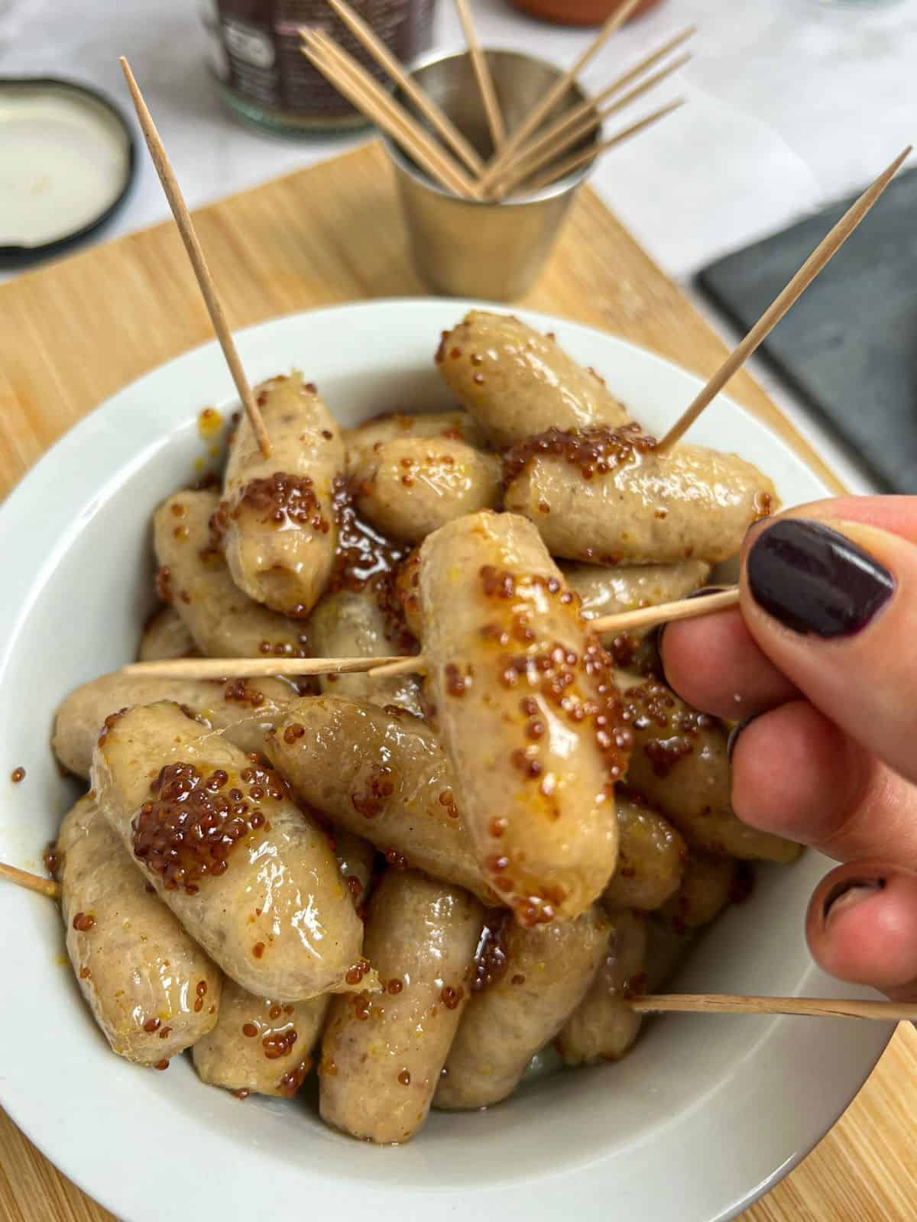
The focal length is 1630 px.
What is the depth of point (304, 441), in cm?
24.5
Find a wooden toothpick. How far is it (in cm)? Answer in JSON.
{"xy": [415, 660], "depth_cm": 19.6}
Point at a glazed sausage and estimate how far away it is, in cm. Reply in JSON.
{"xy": [521, 715], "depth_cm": 18.3}
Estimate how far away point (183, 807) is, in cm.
20.7
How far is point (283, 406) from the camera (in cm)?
25.0
